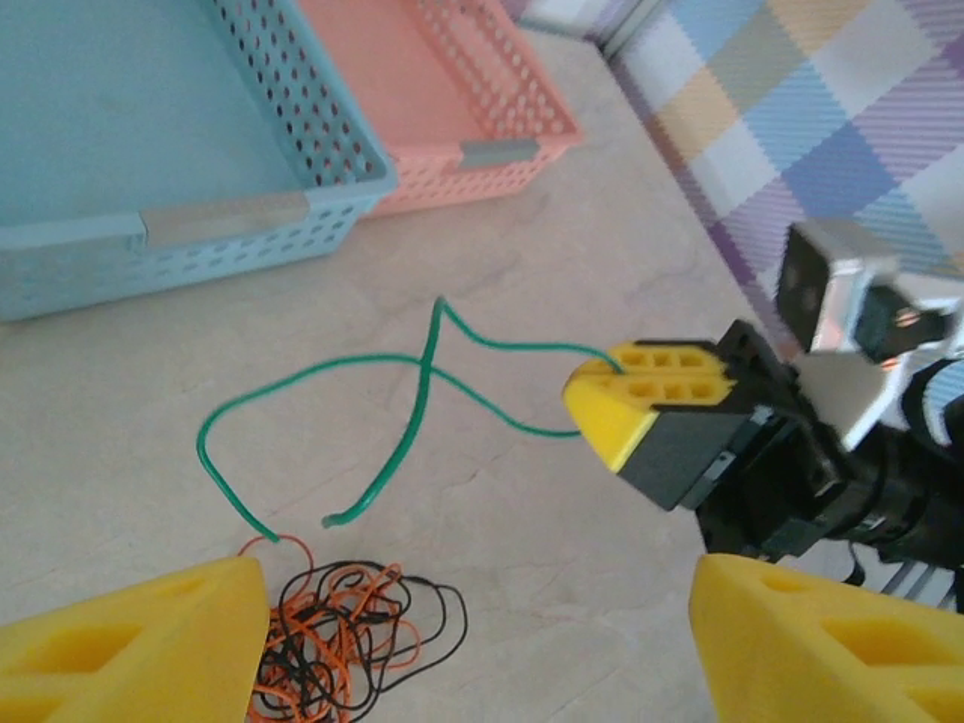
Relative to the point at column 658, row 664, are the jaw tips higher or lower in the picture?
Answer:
Higher
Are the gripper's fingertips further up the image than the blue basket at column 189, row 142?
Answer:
No
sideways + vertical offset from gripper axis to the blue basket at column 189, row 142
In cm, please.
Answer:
Left 18.2 cm and up 3.5 cm
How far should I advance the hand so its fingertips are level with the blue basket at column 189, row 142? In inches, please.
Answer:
About 13.1 in
